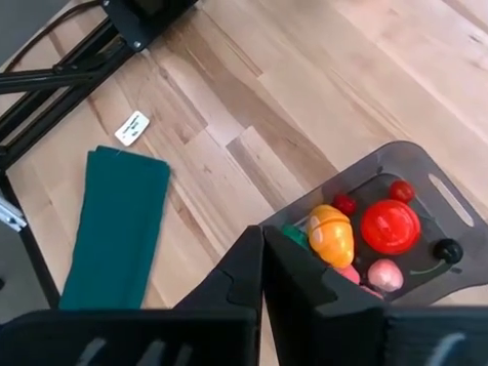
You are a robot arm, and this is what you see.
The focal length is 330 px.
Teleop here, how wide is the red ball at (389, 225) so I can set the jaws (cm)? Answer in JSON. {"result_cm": 5}
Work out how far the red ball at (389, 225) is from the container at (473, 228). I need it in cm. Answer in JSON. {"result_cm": 9}
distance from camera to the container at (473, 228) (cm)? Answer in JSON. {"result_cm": 33}
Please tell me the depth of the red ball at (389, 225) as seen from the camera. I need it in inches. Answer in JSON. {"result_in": 13}
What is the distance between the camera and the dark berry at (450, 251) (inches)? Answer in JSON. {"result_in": 13}
